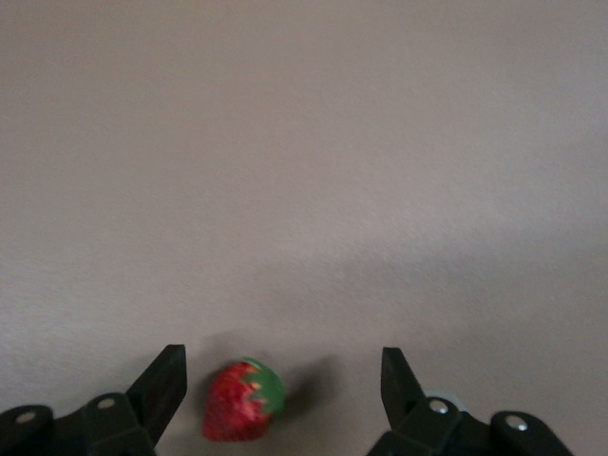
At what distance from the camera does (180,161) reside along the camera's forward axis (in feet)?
0.61

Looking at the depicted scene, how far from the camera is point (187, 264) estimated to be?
17.8 centimetres

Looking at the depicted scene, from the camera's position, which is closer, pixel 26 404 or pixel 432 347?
pixel 26 404

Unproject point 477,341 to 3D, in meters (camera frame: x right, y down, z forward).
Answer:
(0.092, 0.059, 0.198)

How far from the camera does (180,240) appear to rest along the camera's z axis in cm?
18.0

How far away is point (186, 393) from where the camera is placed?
0.546 ft

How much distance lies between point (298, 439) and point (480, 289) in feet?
0.41

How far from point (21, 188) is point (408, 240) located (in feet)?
0.64

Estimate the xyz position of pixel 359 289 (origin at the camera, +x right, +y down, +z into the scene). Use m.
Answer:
(0.027, 0.030, 0.192)

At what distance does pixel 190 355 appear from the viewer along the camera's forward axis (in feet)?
0.56

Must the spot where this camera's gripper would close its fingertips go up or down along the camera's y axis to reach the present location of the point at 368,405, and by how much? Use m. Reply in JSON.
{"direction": "down", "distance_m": 0.023}

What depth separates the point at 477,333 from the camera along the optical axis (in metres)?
0.20

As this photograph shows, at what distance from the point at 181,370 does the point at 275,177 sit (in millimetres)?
103

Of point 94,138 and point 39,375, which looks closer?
point 39,375

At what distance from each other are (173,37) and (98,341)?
16.1cm

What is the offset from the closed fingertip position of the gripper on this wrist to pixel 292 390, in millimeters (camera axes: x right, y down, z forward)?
(3, 14, 11)

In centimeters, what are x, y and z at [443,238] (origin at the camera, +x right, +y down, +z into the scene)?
(7.6, 0.4, 20.6)

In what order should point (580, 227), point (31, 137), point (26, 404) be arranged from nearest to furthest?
point (26, 404), point (31, 137), point (580, 227)

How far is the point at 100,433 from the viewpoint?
0.297 ft

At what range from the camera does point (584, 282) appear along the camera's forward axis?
0.22 m

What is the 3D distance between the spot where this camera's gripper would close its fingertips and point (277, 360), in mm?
13

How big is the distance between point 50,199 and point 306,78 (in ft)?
0.48

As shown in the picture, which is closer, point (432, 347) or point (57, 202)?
point (57, 202)

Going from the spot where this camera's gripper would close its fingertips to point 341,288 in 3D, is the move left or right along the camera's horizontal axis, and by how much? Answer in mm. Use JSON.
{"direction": "right", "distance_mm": 28}

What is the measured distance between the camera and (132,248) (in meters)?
0.17

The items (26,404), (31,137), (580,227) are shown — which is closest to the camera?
(26,404)

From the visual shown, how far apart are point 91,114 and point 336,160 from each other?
12.8cm
